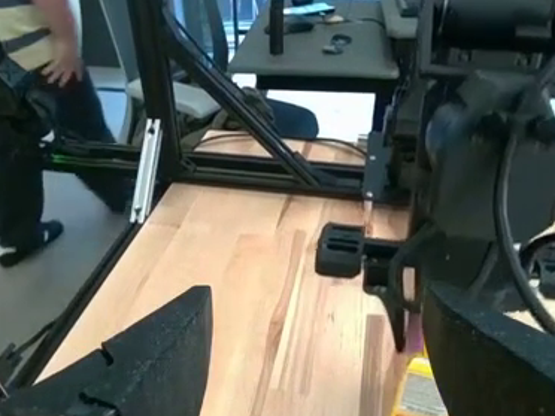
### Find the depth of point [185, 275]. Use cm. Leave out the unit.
59.5

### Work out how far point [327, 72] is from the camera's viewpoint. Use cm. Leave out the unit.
100.5

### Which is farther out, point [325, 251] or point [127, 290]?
point [127, 290]

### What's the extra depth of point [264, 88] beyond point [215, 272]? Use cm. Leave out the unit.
43.7

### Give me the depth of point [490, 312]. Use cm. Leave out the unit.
8.8

